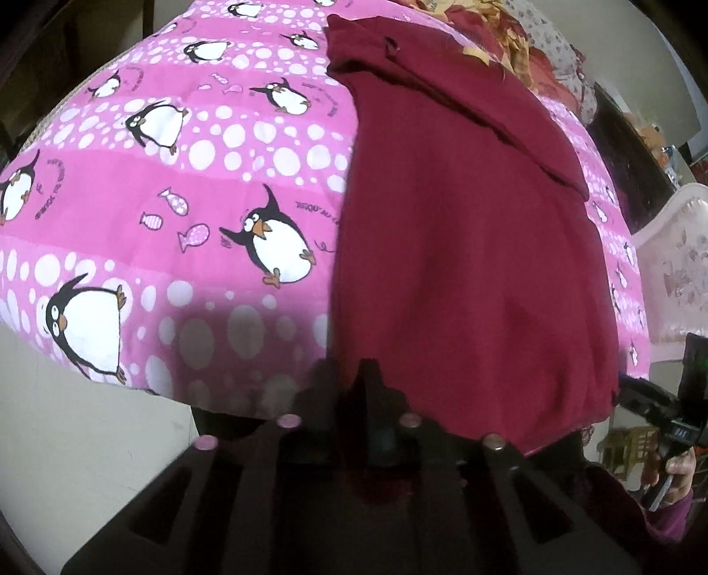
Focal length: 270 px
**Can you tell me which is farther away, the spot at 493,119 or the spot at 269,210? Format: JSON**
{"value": "spot at 493,119"}

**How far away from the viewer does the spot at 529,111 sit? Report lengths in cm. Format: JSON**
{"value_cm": 28.8}

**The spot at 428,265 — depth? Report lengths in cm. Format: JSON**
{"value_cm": 15.4}

